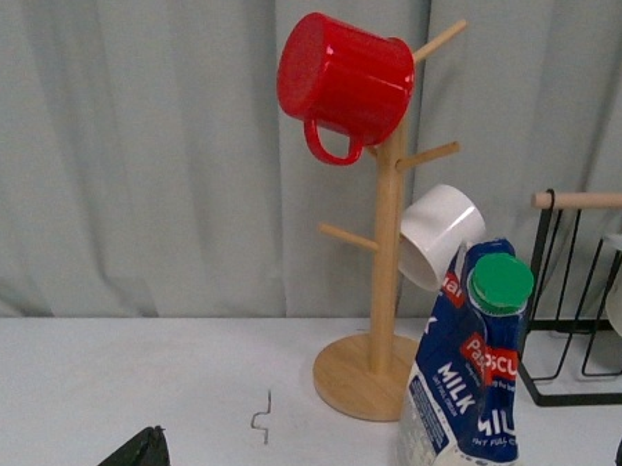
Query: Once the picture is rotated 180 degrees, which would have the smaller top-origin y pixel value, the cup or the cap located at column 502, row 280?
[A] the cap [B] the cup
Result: A
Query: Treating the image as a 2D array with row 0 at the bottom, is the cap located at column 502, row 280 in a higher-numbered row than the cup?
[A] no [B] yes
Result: A
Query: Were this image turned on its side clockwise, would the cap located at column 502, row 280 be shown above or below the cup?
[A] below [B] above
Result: A
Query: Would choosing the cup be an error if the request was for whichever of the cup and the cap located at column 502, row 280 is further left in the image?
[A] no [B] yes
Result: A
